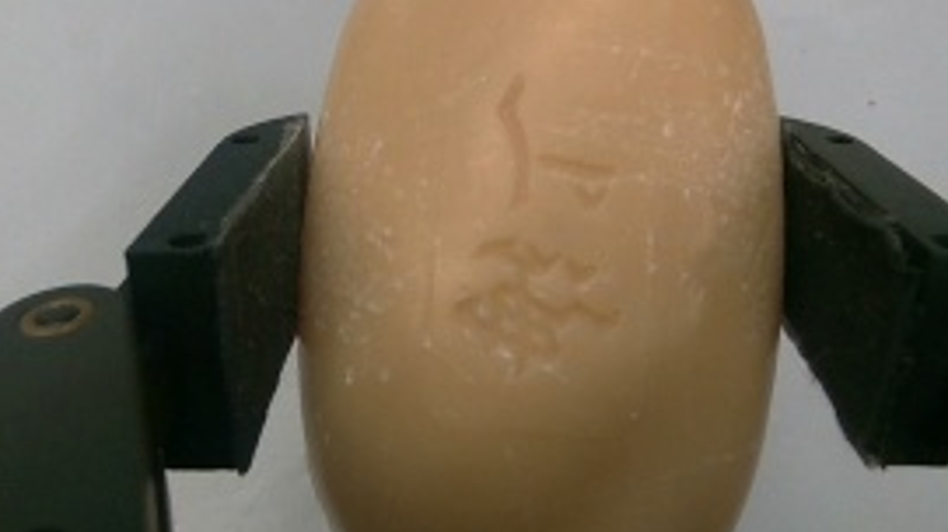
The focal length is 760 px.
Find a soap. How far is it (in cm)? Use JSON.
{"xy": [540, 246], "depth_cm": 8.2}
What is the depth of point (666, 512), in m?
0.083
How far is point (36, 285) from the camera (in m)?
0.177
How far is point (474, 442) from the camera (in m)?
0.080
